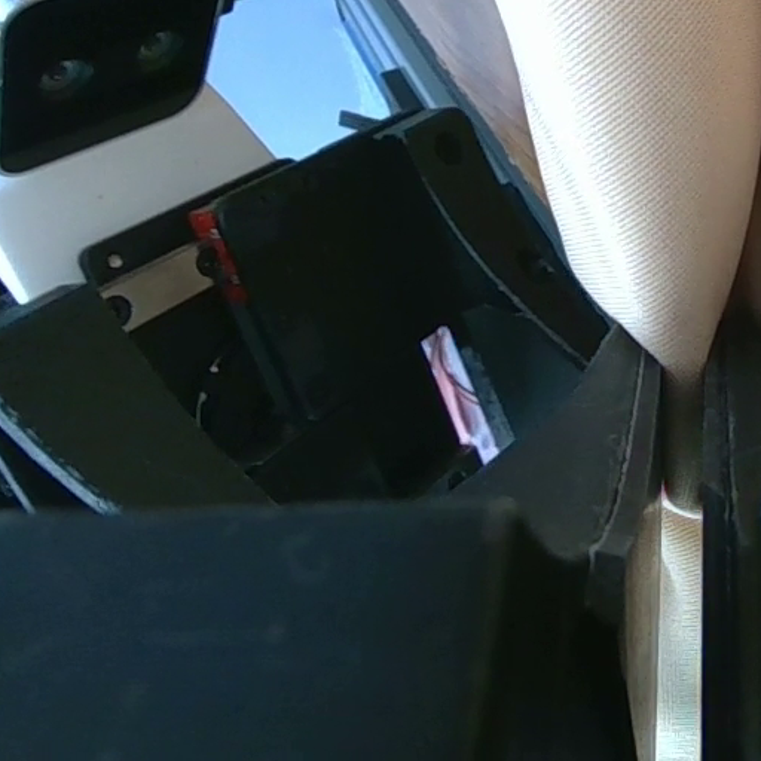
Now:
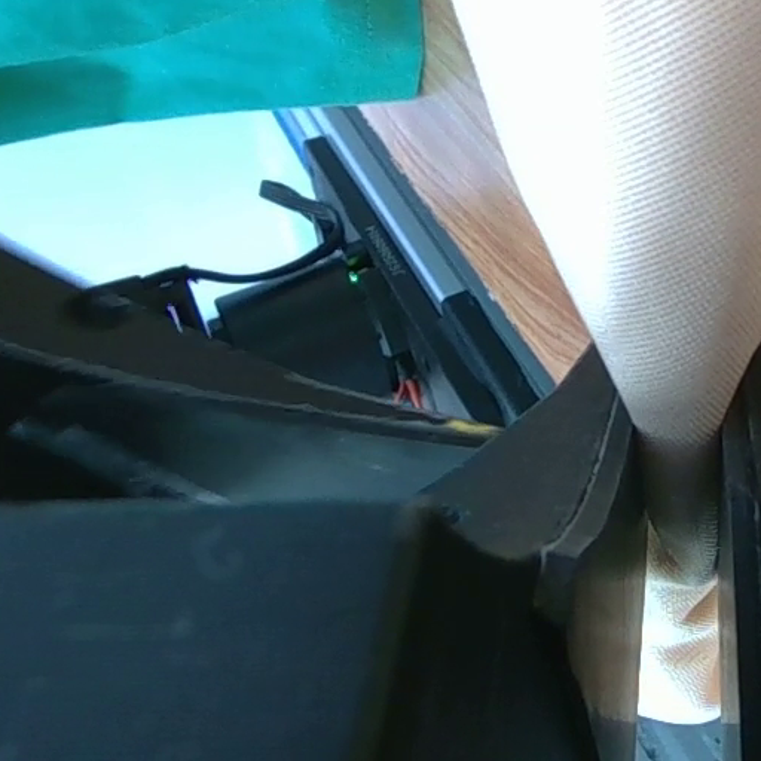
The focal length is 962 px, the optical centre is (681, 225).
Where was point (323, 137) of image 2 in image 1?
[397, 69]
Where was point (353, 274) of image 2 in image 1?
hidden
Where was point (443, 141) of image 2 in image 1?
[461, 12]
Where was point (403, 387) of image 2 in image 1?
hidden
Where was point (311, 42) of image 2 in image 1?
out of view
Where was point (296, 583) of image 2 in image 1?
on the gripper
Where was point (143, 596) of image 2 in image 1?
on the gripper
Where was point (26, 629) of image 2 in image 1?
on the gripper
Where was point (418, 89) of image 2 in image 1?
out of view
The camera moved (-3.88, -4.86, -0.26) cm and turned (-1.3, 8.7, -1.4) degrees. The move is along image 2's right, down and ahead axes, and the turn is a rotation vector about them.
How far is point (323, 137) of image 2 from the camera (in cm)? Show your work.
In image 1: (397, 69)
Lens distortion: small
With the camera's turn undone = (397, 69) rotated by (1.3, -8.7, 1.4) degrees = (232, 27)
Disparity in y = 27 - 137 = -110 px
Pixels from centre = 27 - 225 = -198 px
Depth = (focal length * move down - pixels from centre * move ahead) / disparity = (962 * (-4.86) - (-198) * (-0.26)) / (-110) = (-4675.32 - 51.48) / (-110) = -4726.8 / (-110) = 43.0 cm
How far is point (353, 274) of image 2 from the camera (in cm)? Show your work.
In image 1: hidden, so can't triangulate
Depth by eye ≈ 37.3 cm
